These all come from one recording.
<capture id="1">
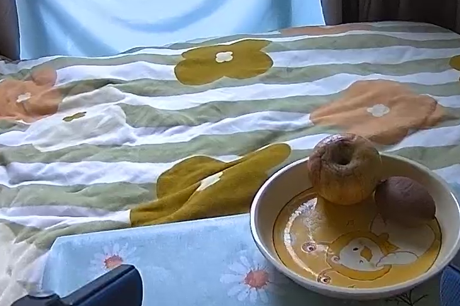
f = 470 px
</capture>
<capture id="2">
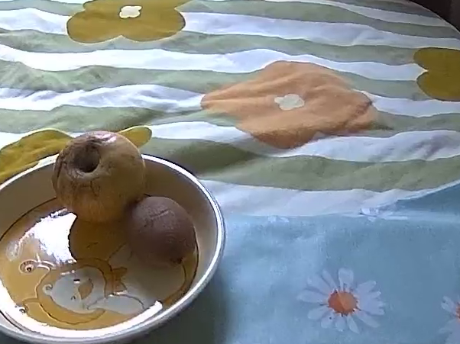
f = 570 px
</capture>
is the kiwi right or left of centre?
Left.
